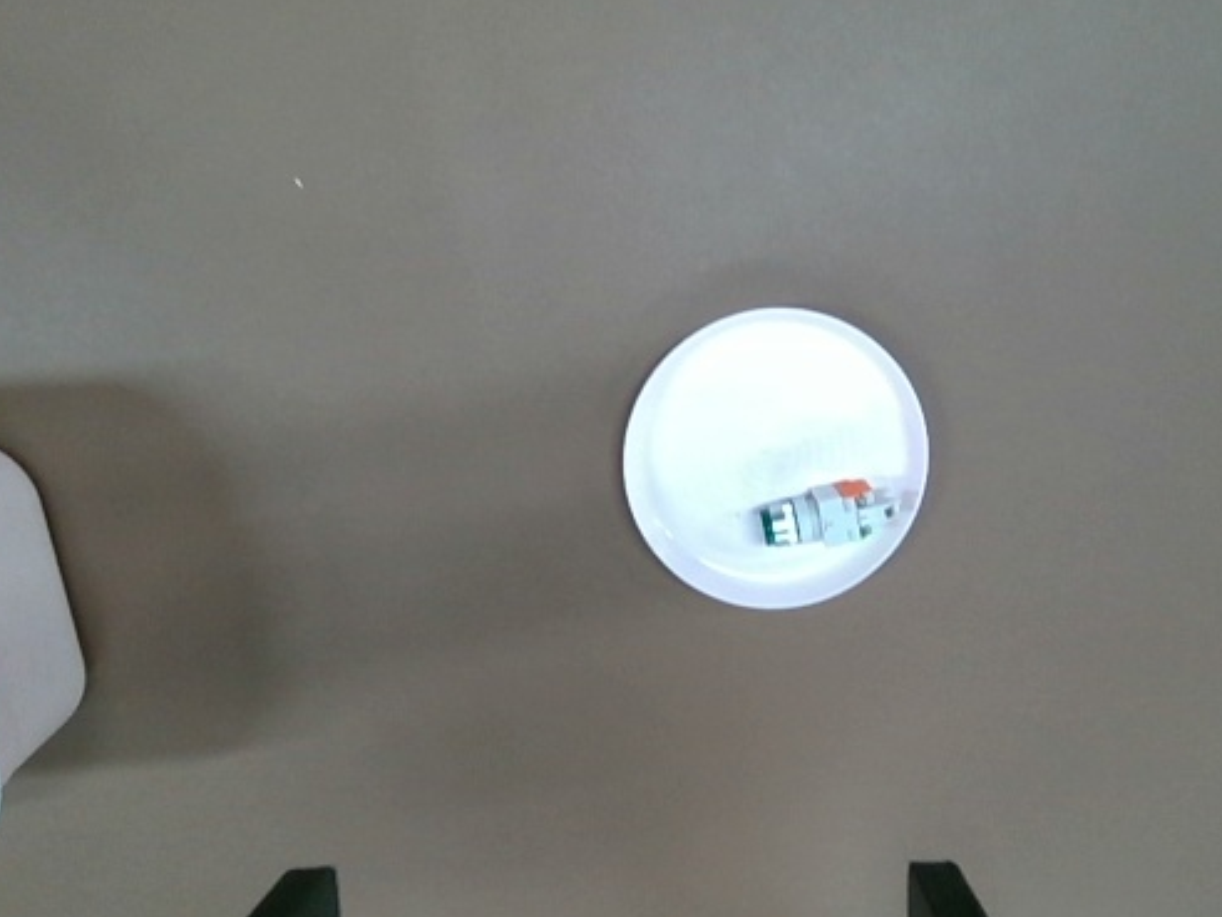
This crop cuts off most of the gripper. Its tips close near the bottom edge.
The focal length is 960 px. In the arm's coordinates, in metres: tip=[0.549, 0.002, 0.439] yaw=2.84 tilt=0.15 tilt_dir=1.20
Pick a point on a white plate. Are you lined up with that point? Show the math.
White plate: pixel (778, 401)
Where the gripper would land: (669, 441)
Offset right in the picture ≈ 0.066 m
Offset up in the picture ≈ 0.023 m
Picture right, in the arm's axes = (cos(yaw), sin(yaw)) = (cos(2.84), sin(2.84)) = (-0.955, 0.297)
Picture up, in the arm's axes = (-sin(yaw), cos(yaw)) = (-0.297, -0.955)
Move = offset right × picture right + offset up × picture up = 0.066 × (-0.955, 0.297) + 0.023 × (-0.297, -0.955) = (-0.070, -0.002) m
New position = tip + move = (0.549, 0.002) + (-0.070, -0.002) = (0.479, 0.000) m
Distance to move = √((-0.070)² + (-0.002)²) = 0.070 m
Lined up (within 0.02 m)? 0.070 ≥ 0.02, so no
